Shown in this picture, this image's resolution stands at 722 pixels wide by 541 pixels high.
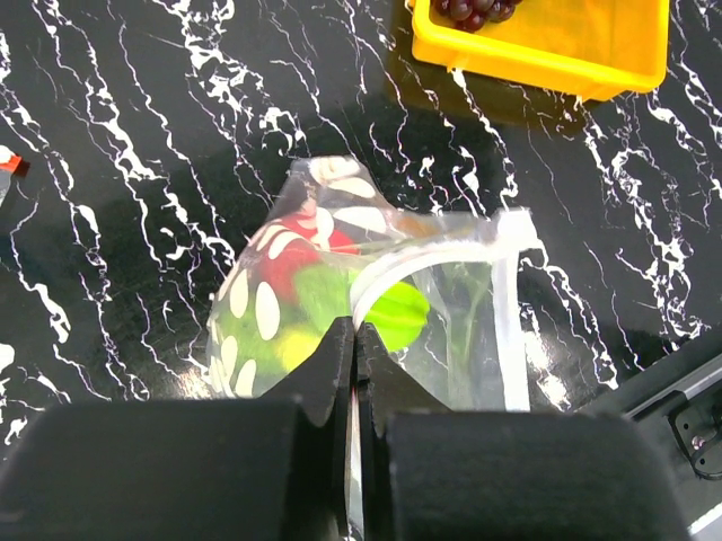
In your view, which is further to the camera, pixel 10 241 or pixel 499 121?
pixel 499 121

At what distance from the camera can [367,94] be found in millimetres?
422

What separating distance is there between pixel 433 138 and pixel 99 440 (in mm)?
433

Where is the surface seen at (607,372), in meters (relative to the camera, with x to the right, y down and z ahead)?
(0.250, 0.100, 0.446)

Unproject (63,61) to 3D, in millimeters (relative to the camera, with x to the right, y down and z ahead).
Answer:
(-257, -184, 375)

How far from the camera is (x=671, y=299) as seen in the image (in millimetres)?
466

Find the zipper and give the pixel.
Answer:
(510, 327)

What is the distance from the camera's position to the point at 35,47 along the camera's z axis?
372 mm

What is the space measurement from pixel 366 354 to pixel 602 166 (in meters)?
0.455

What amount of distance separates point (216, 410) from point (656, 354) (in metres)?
0.536

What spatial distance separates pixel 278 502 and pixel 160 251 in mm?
386

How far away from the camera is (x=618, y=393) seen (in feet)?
1.468

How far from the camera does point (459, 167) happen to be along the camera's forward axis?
433 mm

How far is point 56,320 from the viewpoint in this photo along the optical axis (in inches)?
14.12

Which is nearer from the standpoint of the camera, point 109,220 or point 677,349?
point 109,220

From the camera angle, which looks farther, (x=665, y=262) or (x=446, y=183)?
(x=665, y=262)

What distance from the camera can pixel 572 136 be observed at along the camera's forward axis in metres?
0.459

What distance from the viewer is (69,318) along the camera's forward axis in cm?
36.0
